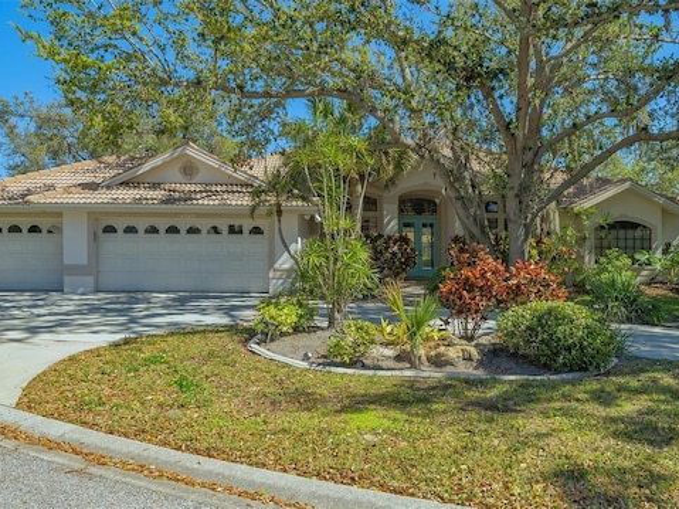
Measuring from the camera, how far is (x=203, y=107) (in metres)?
13.3

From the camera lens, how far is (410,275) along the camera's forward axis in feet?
75.8

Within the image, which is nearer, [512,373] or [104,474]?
[104,474]

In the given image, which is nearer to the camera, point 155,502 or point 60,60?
point 155,502

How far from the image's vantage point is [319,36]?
11.6 metres

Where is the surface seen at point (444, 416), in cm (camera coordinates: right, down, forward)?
(100, 153, 575)

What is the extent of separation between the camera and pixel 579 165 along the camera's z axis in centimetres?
1755

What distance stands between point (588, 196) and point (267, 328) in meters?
14.3

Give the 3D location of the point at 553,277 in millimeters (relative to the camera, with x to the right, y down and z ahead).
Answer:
(3351, 355, 9384)

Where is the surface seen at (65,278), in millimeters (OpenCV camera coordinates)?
(-8140, 719, 18696)

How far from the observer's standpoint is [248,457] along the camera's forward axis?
16.3 ft

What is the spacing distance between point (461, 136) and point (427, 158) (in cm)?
163

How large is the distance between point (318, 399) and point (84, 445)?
224cm

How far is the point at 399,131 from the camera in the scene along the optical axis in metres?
13.7

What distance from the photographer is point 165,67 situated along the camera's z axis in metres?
12.6

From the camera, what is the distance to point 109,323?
40.2 ft

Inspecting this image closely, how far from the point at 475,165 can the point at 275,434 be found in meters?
15.1

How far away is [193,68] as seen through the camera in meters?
12.5

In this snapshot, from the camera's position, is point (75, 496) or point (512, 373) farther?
point (512, 373)

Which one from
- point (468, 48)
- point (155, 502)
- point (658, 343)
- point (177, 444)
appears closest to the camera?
point (155, 502)

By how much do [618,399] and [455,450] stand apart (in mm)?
2396

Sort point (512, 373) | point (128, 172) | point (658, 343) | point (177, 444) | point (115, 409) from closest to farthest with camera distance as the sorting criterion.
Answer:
point (177, 444)
point (115, 409)
point (512, 373)
point (658, 343)
point (128, 172)

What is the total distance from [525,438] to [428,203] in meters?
19.1
